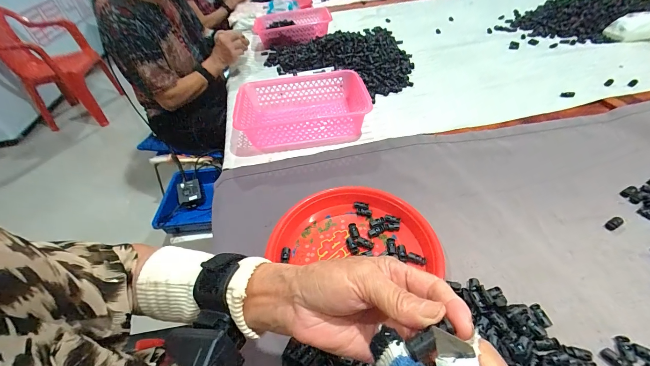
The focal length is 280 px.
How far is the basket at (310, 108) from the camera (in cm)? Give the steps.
Edge pixels: (231, 124), (372, 104)
Actual size ≈ 35.6 cm
Size in the image = sqrt((372 - 231)^2 + (124 - 104)^2) = 142 px
Depth = focal length * actual size / size in the image = 280 * 35.6 / 142 = 70.2 cm
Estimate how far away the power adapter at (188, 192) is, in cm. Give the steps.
Edge pixels: (190, 179), (189, 206)
Actual size ≈ 9.2 cm
Size in the image = sqrt((190 - 189)^2 + (206 - 179)^2) = 27 px
Depth = focal length * actual size / size in the image = 280 * 9.2 / 27 = 95.4 cm
